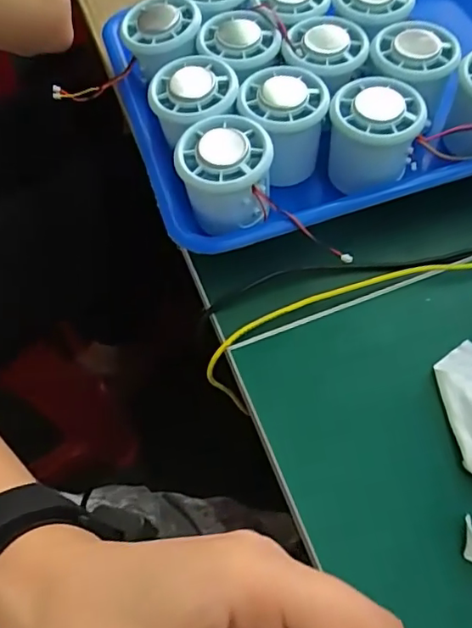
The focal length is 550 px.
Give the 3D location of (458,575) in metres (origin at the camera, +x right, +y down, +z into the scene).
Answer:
(0.106, 0.124, 0.265)

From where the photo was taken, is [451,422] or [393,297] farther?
[393,297]

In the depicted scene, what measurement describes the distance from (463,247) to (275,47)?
0.585ft

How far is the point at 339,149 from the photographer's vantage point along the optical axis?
14.05 inches

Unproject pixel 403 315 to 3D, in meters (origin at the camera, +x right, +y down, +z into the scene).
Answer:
(0.099, 0.001, 0.326)

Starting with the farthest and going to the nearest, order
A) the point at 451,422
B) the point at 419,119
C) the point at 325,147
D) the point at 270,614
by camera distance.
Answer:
1. the point at 325,147
2. the point at 419,119
3. the point at 451,422
4. the point at 270,614

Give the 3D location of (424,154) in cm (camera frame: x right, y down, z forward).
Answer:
(12.1, -10.2, 35.1)

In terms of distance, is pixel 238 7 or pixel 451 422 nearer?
pixel 451 422

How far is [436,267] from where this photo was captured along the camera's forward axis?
0.341 m

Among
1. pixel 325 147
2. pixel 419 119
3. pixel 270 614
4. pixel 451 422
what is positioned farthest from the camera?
pixel 325 147

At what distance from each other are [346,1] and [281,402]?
0.282m

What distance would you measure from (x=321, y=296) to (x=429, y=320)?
0.212ft

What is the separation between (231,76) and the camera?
340 mm

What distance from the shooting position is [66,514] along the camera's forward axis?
0.216 metres

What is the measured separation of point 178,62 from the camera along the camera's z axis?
35.1cm

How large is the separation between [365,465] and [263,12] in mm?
302

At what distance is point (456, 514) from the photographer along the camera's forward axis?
0.274 meters

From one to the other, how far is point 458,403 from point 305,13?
274mm

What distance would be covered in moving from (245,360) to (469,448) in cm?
12.7

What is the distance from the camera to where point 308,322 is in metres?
0.330

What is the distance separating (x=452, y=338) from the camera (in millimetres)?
320

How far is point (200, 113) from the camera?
1.081 ft

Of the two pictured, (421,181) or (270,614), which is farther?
(421,181)
